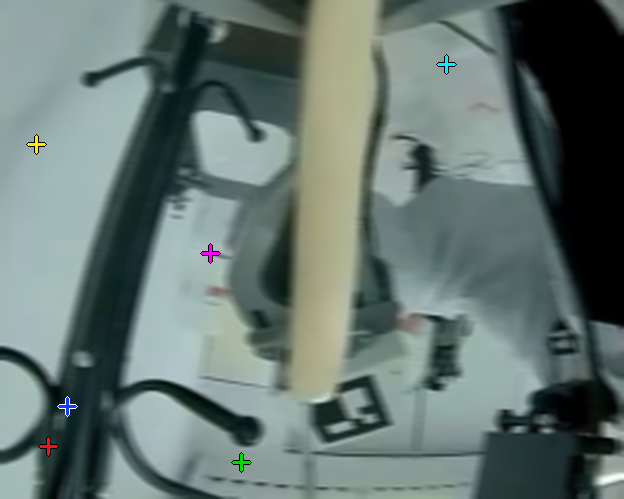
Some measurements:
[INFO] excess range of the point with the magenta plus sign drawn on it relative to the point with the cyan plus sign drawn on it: 39.1 centimeters.
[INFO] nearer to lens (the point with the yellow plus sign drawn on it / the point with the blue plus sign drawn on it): The point with the blue plus sign drawn on it.
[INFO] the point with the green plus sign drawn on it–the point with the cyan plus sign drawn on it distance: 491.0 centimeters.
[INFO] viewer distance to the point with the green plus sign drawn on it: 434.4 centimeters.
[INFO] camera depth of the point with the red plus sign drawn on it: 21.8 centimeters.
